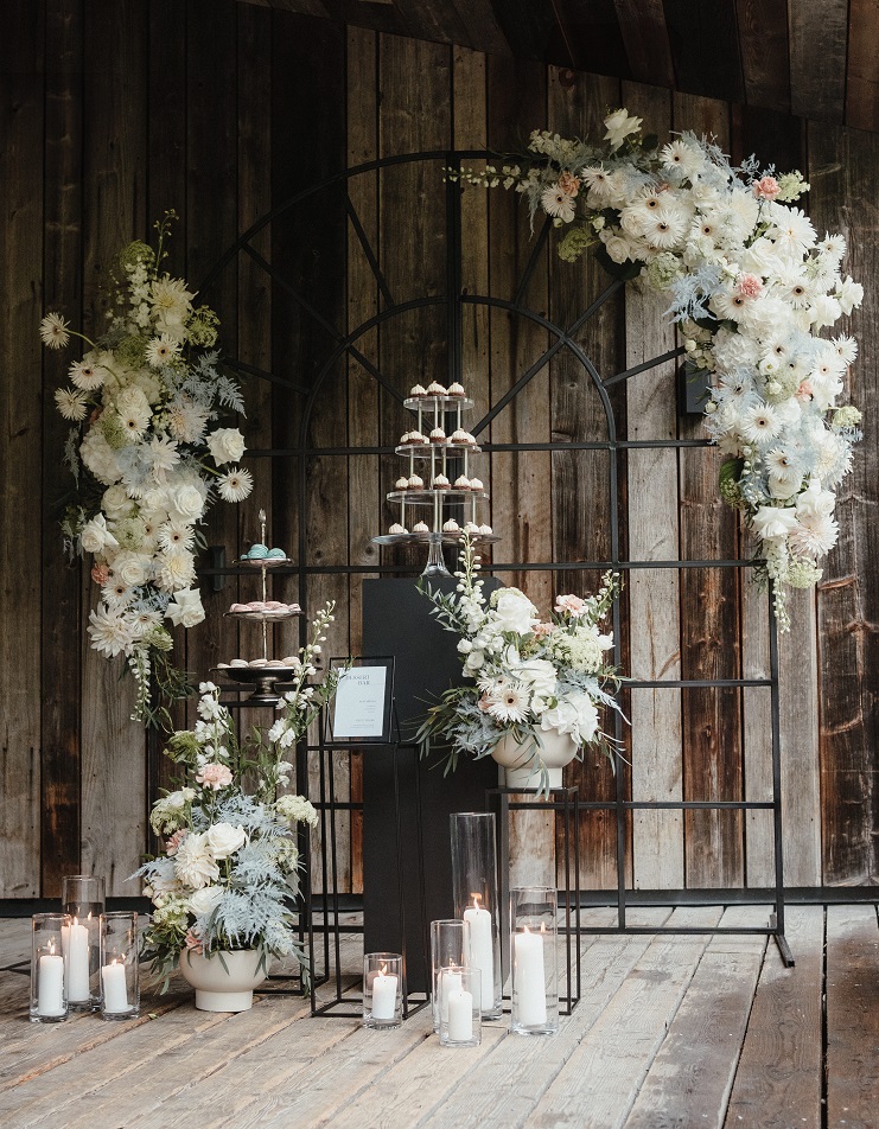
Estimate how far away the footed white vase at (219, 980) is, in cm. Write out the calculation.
Opposite edges: (179, 965), (270, 965)
Actual size: about 22.4 cm
Apparent size = 270 - 179 = 91 px
Focal length: about 1340 px
Depth = focal length * actual size / apparent size = 1340 * 22.4 / 91 = 329.8 cm
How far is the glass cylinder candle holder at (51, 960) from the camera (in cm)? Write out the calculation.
Opposite edges: (49, 913), (48, 1021)
Actual size: about 26.1 cm
Apparent size = sqrt((49 - 48)^2 + (1021 - 913)^2) = 108 px
Depth = focal length * actual size / apparent size = 1340 * 26.1 / 108 = 323.8 cm
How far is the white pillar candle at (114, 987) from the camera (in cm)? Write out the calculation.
Opposite edges: (114, 960), (117, 1014)
Actual size: about 13.1 cm
Apparent size = sqrt((117 - 114)^2 + (1014 - 960)^2) = 54 px
Depth = focal length * actual size / apparent size = 1340 * 13.1 / 54 = 325.1 cm
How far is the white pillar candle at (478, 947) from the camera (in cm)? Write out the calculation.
Opposite edges: (475, 892), (483, 1015)
Actual size: about 28.0 cm
Apparent size = sqrt((483 - 475)^2 + (1015 - 892)^2) = 123 px
Depth = focal length * actual size / apparent size = 1340 * 28.0 / 123 = 305.0 cm
